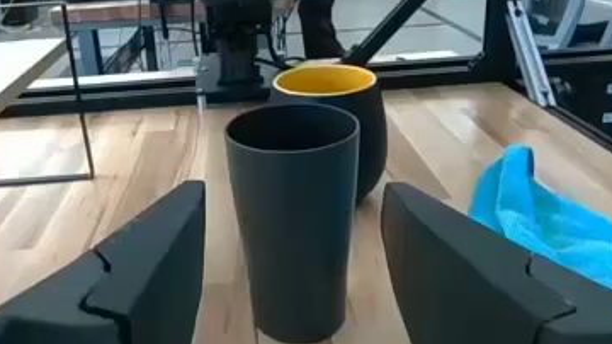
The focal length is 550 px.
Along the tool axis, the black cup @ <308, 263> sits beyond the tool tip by 16.3 cm.
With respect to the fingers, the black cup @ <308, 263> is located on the right.
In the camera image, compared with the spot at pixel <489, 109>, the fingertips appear lower.
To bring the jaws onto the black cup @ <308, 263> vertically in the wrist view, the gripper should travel 12.7 cm down.
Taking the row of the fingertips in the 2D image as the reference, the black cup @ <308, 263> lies below it.
